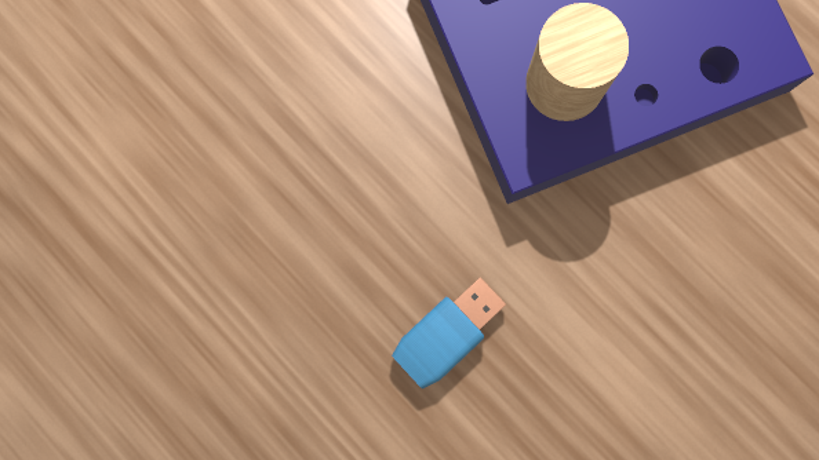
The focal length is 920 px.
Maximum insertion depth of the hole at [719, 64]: 1.7 cm
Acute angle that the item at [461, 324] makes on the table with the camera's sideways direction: 43°
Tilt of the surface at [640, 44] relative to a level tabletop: 0°
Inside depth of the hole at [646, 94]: 0.6 cm
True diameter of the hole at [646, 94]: 0.7 cm
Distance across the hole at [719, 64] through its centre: 1.2 cm
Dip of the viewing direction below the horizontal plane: 83°
